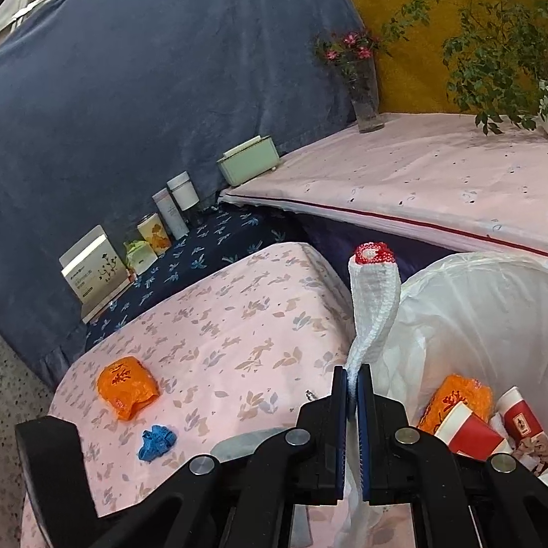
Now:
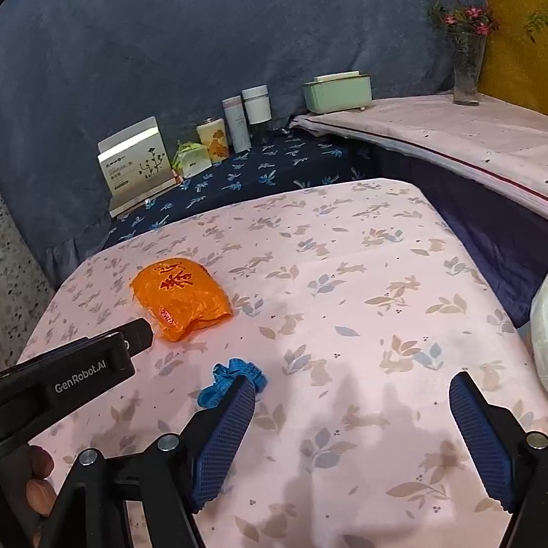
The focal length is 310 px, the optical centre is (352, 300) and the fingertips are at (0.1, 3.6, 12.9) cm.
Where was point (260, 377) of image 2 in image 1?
[170, 435]
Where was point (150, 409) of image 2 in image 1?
[117, 468]
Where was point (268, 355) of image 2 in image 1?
[177, 419]
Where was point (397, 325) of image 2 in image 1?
[253, 382]
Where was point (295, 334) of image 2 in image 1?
[192, 402]
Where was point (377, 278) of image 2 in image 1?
[246, 346]
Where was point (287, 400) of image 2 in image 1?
[186, 448]
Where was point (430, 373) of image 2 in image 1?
[268, 416]
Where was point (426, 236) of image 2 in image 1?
[287, 297]
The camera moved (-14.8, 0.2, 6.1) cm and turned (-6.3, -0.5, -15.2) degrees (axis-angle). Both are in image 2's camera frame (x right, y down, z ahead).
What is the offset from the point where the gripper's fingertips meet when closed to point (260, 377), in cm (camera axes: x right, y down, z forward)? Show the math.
In image 1: (170, 435)
Lens distortion: too large to triangulate
Depth ≈ 21.0 cm
Right of the camera ≈ -6.6 cm
Down from the camera ≈ 5.5 cm
From the fingertips = (right, down, depth) − fingertips = (-6.6, 5.5, 21.0) − (0.1, 3.6, 12.9) = (-6.7, 1.9, 8.1) cm
Between the fingers? no
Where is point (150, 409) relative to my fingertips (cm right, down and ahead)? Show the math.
In image 1: (117, 468)
Lens distortion: too large to triangulate
Depth ≈ 20.1 cm
Right of the camera ≈ -16.5 cm
Down from the camera ≈ 8.9 cm
From the fingertips = (right, down, depth) − fingertips = (-16.5, 8.9, 20.1) − (0.1, 3.6, 12.9) = (-16.6, 5.3, 7.2) cm
Between the fingers? no
